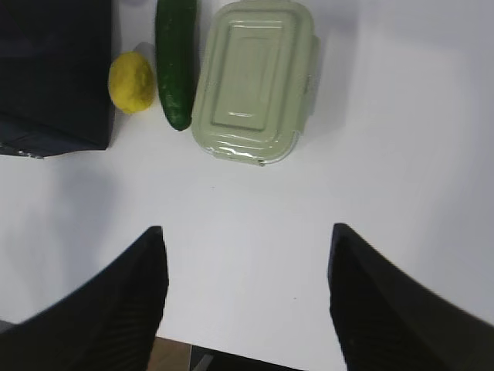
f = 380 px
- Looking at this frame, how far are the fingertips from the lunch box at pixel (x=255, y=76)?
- 0.237 m
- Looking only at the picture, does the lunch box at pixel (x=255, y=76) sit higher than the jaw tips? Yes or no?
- yes
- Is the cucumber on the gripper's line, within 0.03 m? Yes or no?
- no
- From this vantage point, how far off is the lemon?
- 0.411 m
